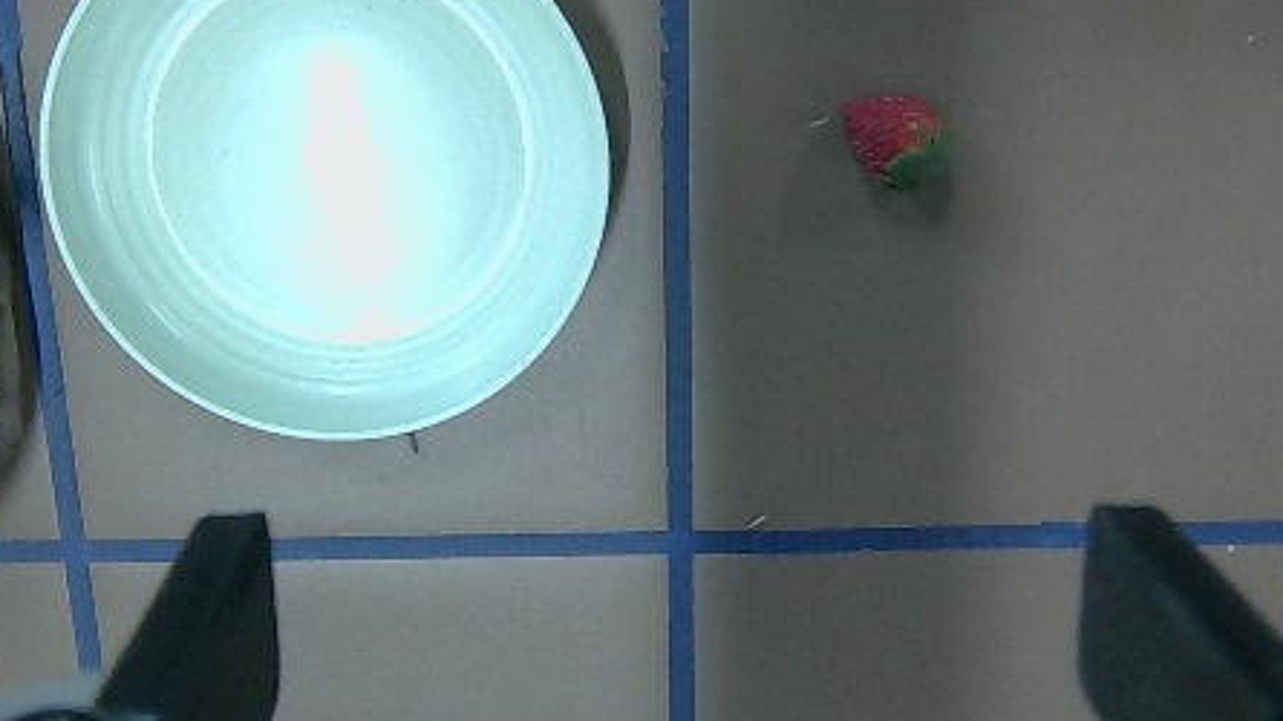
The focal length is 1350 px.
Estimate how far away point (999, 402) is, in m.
0.501
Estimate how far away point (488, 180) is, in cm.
47.8
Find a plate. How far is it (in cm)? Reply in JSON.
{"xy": [321, 134], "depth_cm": 47.7}
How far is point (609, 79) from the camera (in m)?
0.475
